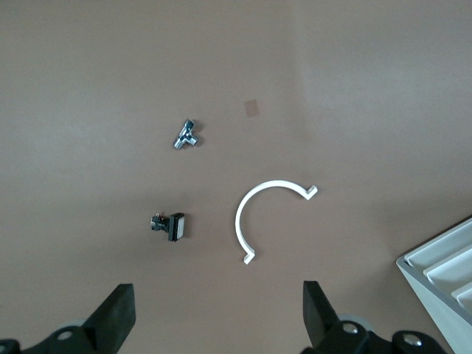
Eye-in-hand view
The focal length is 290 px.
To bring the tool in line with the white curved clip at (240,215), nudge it right.
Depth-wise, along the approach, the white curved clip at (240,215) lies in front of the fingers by 39.5 cm.
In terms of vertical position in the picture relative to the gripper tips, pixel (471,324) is further down.
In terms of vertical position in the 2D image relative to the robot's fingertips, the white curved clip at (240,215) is further up.
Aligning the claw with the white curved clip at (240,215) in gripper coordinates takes 1.3 cm right and 4.2 cm down.
